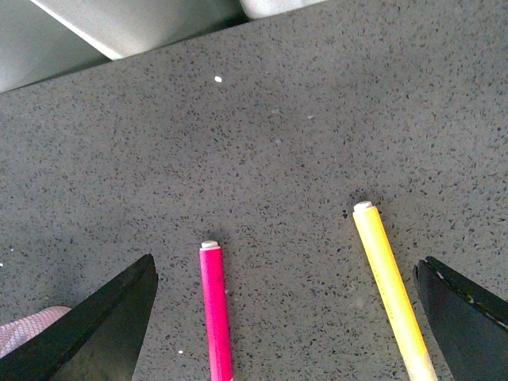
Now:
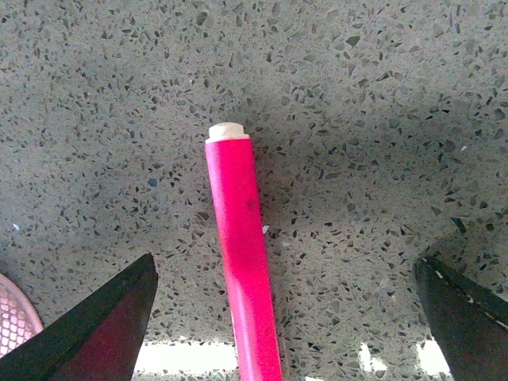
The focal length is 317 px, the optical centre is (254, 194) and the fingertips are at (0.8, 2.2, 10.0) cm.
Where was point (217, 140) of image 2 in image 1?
[205, 249]
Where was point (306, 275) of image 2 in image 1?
[246, 316]
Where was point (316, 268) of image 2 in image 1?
[250, 312]
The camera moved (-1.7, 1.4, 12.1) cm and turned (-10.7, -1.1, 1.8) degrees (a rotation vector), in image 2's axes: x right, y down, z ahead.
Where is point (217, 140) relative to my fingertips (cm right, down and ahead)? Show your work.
In image 1: (205, 249)
Lens distortion: small
With the camera's turn undone = (205, 249) rotated by (10.7, 1.1, -1.8) degrees = (213, 191)
Parallax in y = 191 - 140 = 51 px
Pixels from centre = 191 - 194 = -3 px
Depth = (focal length * move down - pixels from centre * move ahead) / parallax = (317 * 1.4 - (-3) * 12.1) / 51 = (443.8 - (-36.3)) / 51 = 480.1 / 51 = 9.4 cm
Right of the camera = (x - centre x) * depth / focal length = (217 - 254) * 9.4 / 317 = -1.1 cm
Down from the camera = (y - centre y) * depth / focal length = (140 - 194) * 9.4 / 317 = -1.6 cm
From the fingertips = (right, down, depth) - fingertips = (-1.1, -1.6, 9.4) - (0.8, 2.2, 10.0) = (-1.9, -3.8, -0.6) cm
Between the fingers? no
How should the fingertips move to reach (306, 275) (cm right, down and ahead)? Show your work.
In image 1: (246, 316)
Lens distortion: small
With the camera's turn undone = (246, 316) rotated by (10.7, 1.1, -1.8) degrees = (255, 252)
Parallax in x = 255 - 306 = -51 px
Pixels from centre = 255 - 254 = 1 px
Depth = (focal length * move right - pixels from centre * move ahead) / parallax = (317 * (-1.7) - 1 * 12.1) / (-51) = (-538.9 - 12.1) / (-51) = -551 / (-51) = 10.8 cm
Right of the camera = (x - centre x) * depth / focal length = (306 - 254) * 10.8 / 317 = 1.8 cm
Down from the camera = (y - centre y) * depth / focal length = (275 - 194) * 10.8 / 317 = 2.8 cm
From the fingertips = (right, down, depth) - fingertips = (1.8, 2.8, 10.8) - (0.8, 2.2, 10.0) = (1.0, 0.6, 0.8) cm
Between the fingers? yes
